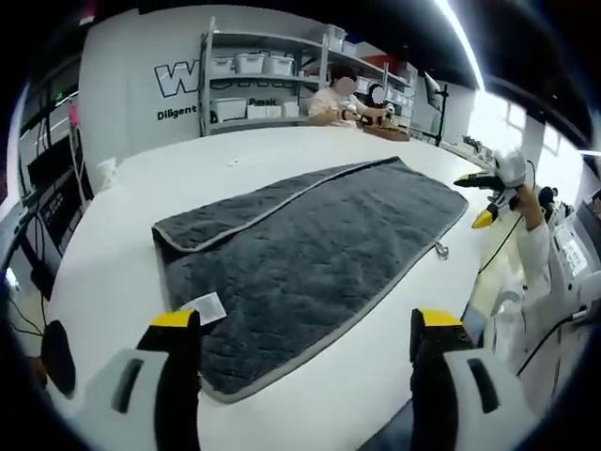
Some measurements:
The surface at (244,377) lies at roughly 4.6 in from the camera.
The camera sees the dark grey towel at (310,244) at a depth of 9.9 in.
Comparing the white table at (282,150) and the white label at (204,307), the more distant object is the white table.
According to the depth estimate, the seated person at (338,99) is 55.3 in from the camera.
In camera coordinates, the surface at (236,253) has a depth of 8.9 in.
